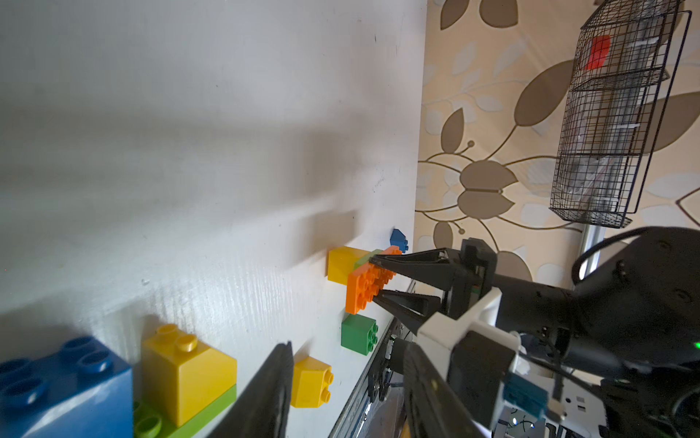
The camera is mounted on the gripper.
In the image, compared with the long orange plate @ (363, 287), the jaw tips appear lower.
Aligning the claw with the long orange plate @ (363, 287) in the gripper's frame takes 1.4 centimetres right and 7.5 centimetres down.
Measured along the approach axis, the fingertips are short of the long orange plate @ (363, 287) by 12.1 centimetres.
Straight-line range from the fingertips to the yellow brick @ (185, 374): 7.5 centimetres.
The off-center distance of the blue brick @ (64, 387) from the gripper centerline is 9.2 centimetres left.
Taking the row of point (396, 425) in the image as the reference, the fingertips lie above it.
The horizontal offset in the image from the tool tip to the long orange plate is 1.4 centimetres right.
